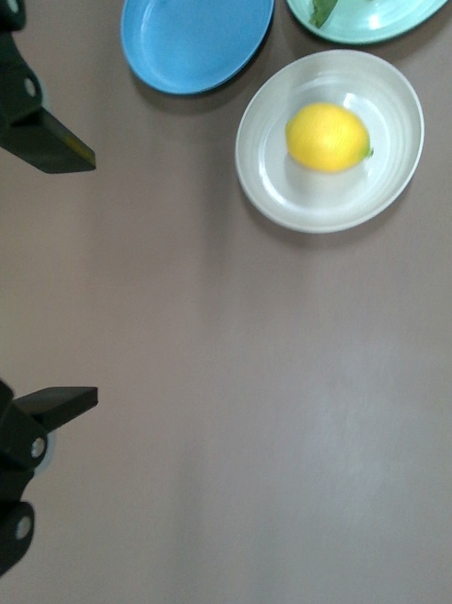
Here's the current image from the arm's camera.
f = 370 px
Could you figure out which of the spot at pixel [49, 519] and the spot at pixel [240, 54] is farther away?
the spot at pixel [49, 519]
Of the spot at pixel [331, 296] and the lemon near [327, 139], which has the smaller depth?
the lemon near [327, 139]
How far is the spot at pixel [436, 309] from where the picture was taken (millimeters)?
approx. 364 mm
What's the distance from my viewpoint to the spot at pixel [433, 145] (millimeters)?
approx. 371 mm
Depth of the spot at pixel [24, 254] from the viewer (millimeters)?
approx. 497 mm
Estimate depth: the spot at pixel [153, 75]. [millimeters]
approx. 434 mm
